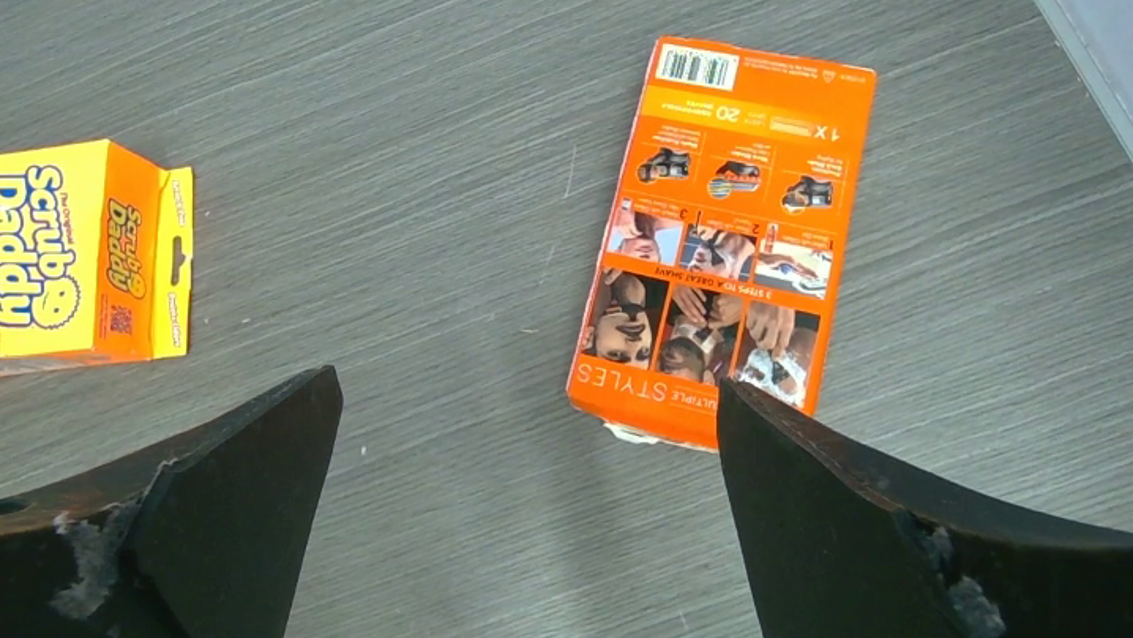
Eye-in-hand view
1. Which half of the photo, right or left, would you crop off to get rid of the Scrub Daddy box at x=29, y=245?
Left.
2. Would a person facing the camera need to reach to their right to get the Scrub Daddy box at x=29, y=245?
Yes.
